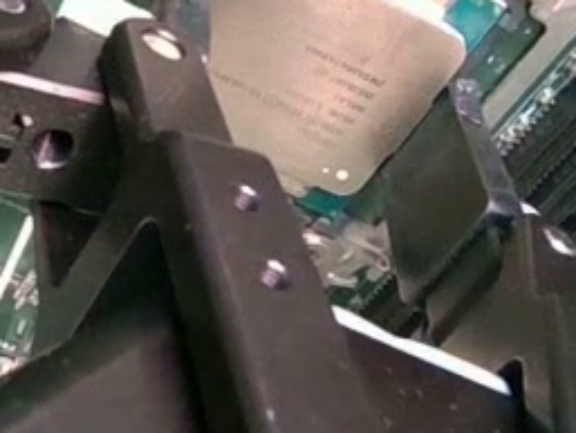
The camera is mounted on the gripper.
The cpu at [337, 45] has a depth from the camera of 144mm.
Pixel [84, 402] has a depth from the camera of 67mm.
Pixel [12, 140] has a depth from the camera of 103mm.
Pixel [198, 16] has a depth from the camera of 122mm.
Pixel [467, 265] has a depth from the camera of 126mm.
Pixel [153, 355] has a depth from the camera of 73mm.
